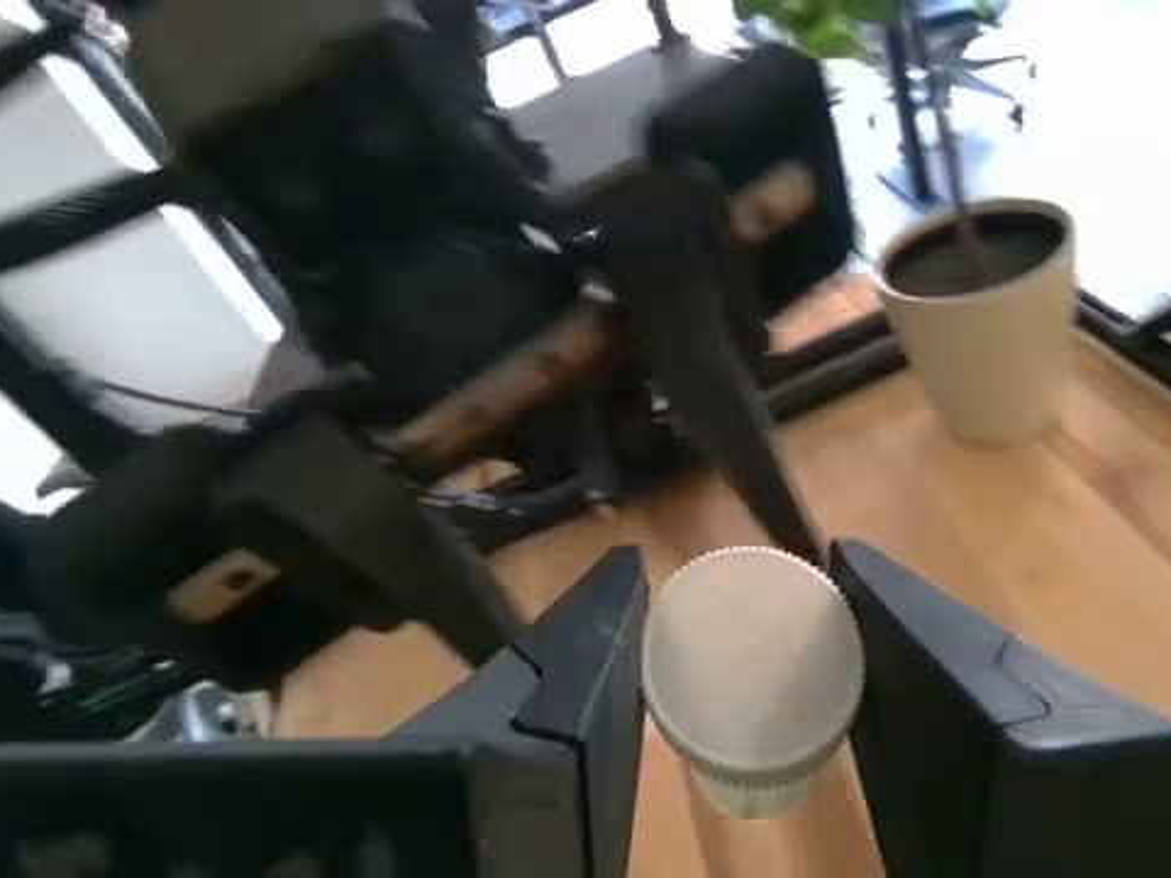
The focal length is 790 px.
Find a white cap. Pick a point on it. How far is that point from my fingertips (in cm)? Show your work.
Where the fingertips would meet: at (744, 575), depth ≈ 10.9 cm
White cap: at (752, 659), depth ≈ 8.7 cm
Forward = object depth - fingertip depth = 8.7 - 10.9 = -2.2 cm
Right of the fingertips ≈ -0.1 cm
Down from the fingertips ≈ 0.6 cm
Total distance = √(forward² + right² + down²) = √((-2.2)² + (-0.1)² + 0.6²) = 2.3 cm
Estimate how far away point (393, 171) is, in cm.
15.9
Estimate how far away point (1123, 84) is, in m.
2.971
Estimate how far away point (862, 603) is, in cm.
8.8
